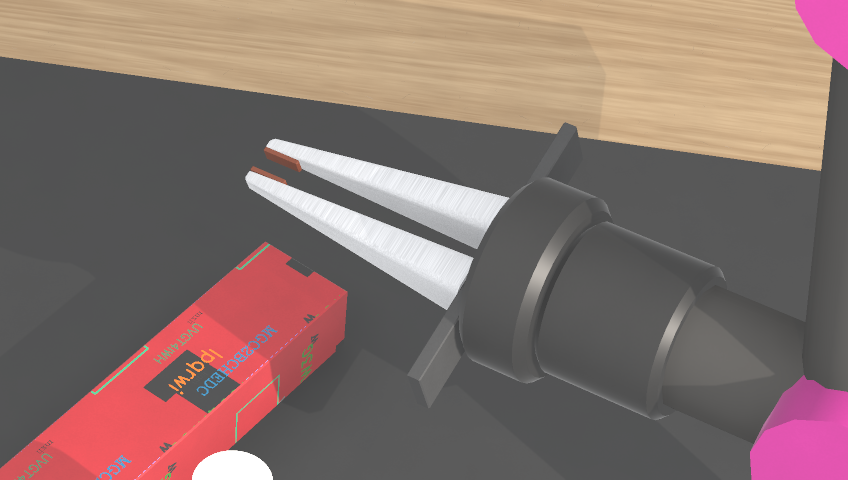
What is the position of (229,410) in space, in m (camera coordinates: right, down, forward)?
(-0.085, 0.075, 1.156)

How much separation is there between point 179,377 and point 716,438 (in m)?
0.246

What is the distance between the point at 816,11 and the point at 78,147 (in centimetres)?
54.8

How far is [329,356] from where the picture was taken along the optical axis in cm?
121.7

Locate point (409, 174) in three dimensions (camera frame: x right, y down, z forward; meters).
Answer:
(-0.006, -0.026, 1.032)

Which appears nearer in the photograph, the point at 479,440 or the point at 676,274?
the point at 676,274

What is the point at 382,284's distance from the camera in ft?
4.109

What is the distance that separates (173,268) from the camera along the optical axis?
1.250m

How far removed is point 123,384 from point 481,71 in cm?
137.1

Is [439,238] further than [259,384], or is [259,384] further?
[439,238]

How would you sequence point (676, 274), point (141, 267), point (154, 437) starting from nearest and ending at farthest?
point (676, 274), point (154, 437), point (141, 267)

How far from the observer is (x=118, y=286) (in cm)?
124.0

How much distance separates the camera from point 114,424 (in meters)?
1.133

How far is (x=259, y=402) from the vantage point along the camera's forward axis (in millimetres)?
1178

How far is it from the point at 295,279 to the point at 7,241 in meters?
0.151

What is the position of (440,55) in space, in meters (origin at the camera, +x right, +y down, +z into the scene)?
(0.016, -0.175, 2.501)

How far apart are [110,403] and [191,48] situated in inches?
53.84

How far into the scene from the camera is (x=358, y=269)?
1.258 m

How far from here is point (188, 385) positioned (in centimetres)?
115.1

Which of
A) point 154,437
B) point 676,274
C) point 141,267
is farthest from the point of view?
point 141,267

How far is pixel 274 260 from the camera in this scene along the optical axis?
3.960 ft

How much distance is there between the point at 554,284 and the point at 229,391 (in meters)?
0.227
